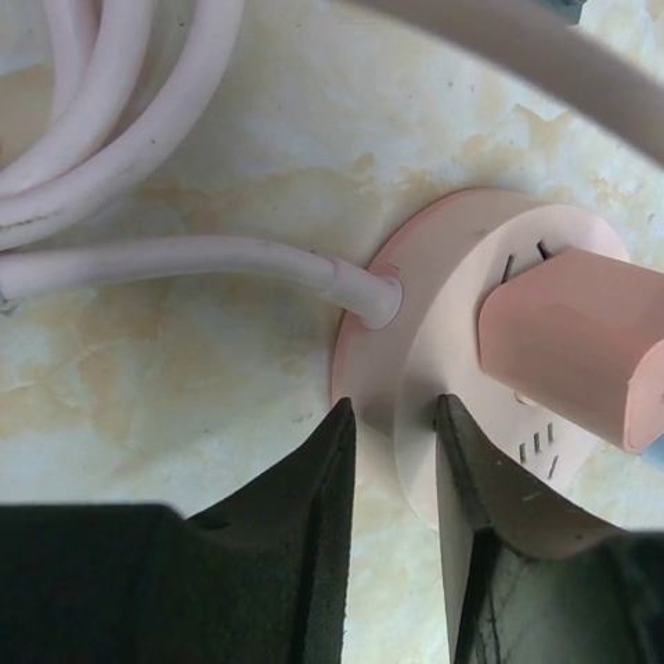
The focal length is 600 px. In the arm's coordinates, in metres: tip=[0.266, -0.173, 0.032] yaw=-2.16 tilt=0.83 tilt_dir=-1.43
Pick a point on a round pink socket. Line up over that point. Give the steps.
Round pink socket: pixel (423, 346)
Going straight down, the gripper lands at: (397, 409)
Error right in the picture ≈ 0.002 m
Error up in the picture ≈ 0.019 m
Picture right, in the arm's axes = (cos(yaw), sin(yaw)) = (cos(-2.16), sin(-2.16)) = (-0.556, -0.831)
Picture up, in the arm's axes = (-sin(yaw), cos(yaw)) = (0.831, -0.556)
Move = error right × picture right + error up × picture up = 0.002 × (-0.556, -0.831) + 0.019 × (0.831, -0.556) = (0.015, -0.012) m
New position = tip + move = (0.266, -0.173) + (0.015, -0.012) = (0.281, -0.185) m
Distance to move = √(0.015² + (-0.012)²) = 0.019 m
Lined up to begin with (within 0.02 m)? 0.019 < 0.02, so yes
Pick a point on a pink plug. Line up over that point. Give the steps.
Pink plug: pixel (603, 339)
Going straight down, the gripper lands at: (397, 409)
Error right in the picture ≈ 0.018 m
Error up in the picture ≈ 0.027 m
Picture right, in the arm's axes = (cos(yaw), sin(yaw)) = (cos(-2.16), sin(-2.16)) = (-0.556, -0.831)
Picture up, in the arm's axes = (-sin(yaw), cos(yaw)) = (0.831, -0.556)
Move = error right × picture right + error up × picture up = 0.018 × (-0.556, -0.831) + 0.027 × (0.831, -0.556) = (0.012, -0.030) m
New position = tip + move = (0.266, -0.173) + (0.012, -0.030) = (0.278, -0.203) m
Distance to move = √(0.012² + (-0.030)²) = 0.032 m
Lined up to begin with (within 0.02 m)? 0.032 ≥ 0.02, so no
